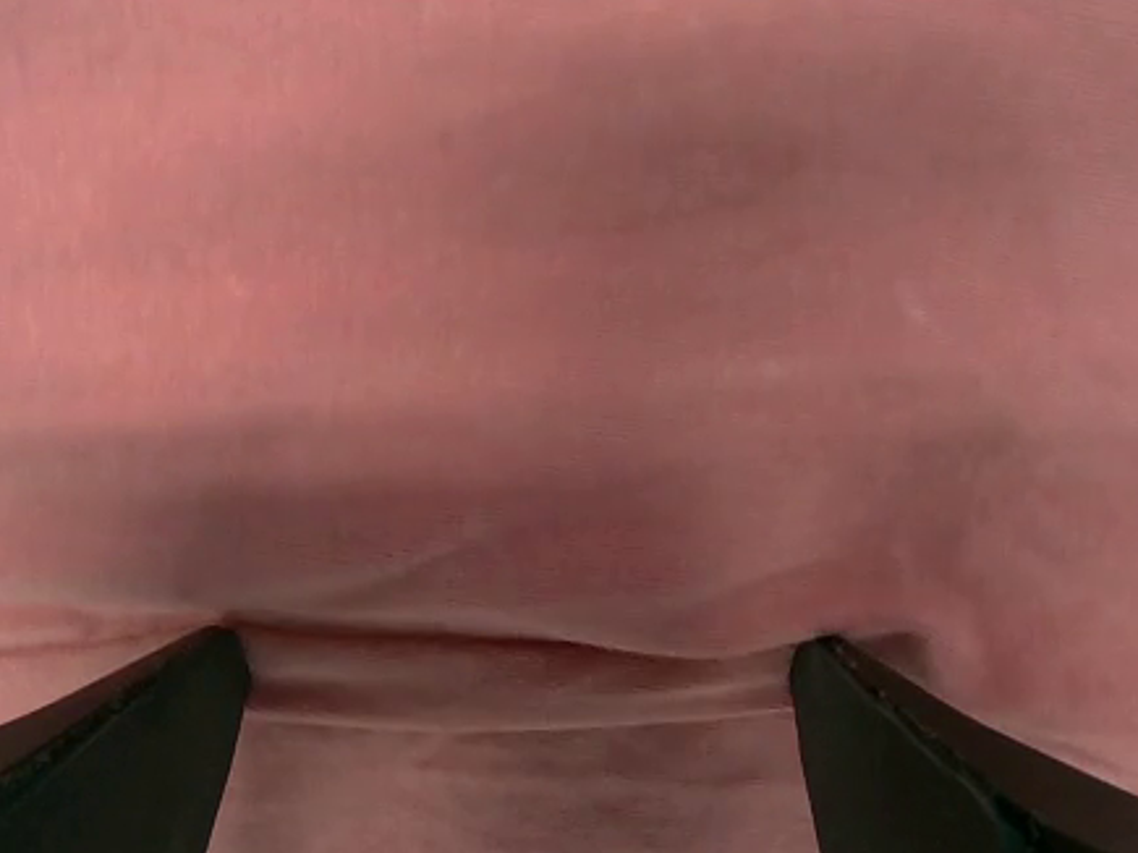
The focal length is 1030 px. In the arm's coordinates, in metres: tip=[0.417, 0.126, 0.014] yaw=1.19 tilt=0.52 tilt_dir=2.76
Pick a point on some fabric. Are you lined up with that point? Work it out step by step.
Fabric: at (521, 310)
Where the gripper would land: (517, 655)
Offset right in the picture: about 0.001 m
Offset up in the picture: about 0.050 m
Picture right, in the arm's axes = (cos(yaw), sin(yaw)) = (cos(1.19), sin(1.19)) = (0.372, 0.928)
Picture up, in the arm's axes = (-sin(yaw), cos(yaw)) = (-0.928, 0.372)
Move = offset right * picture right + offset up * picture up = 0.001 * (0.372, 0.928) + 0.050 * (-0.928, 0.372) = (-0.046, 0.020) m
Target = tip + move = (0.417, 0.126) + (-0.046, 0.020) = (0.371, 0.146) m
Distance to move = sqrt((-0.046)^2 + 0.020^2) = 0.050 m
Lined up (within 0.02 m)? 0.050 >= 0.02, so no
